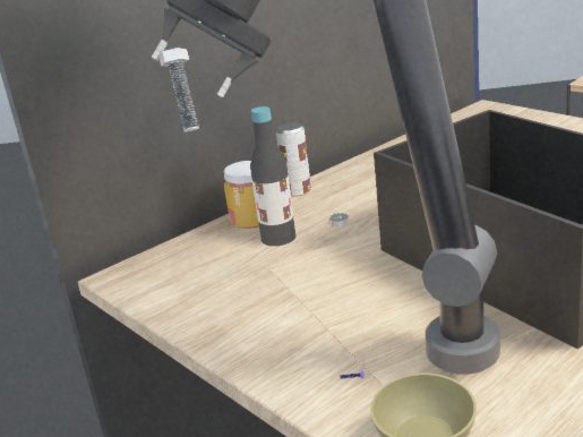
Range to the bottle located at <271, 183>?
a: 1.0 feet
b: 2.0 feet
c: 4.0 feet
d: 0.5 feet

c

Estimate the distance between the camera and the can located at <294, 156>.
a: 46.4 feet
b: 21.5 feet
c: 10.0 feet
d: 4.6 feet

d

Compute the depth difference, the spot at <138, 199> minus the bolt located at <180, 85>.
a: 0.8 feet
b: 1.8 feet
c: 0.6 feet
d: 1.2 feet

d

What's the depth to the bowl located at <423, 414>?
a: 2.8 feet
b: 5.6 feet
c: 11.1 feet

a

Give me the range from the camera to the spot at <528, 226>.
a: 11.1 feet
b: 3.0 feet
c: 7.2 feet
d: 4.7 feet

b

camera to the spot at <524, 263> distance pls
a: 3.1 feet
b: 2.1 feet
c: 4.5 feet

a

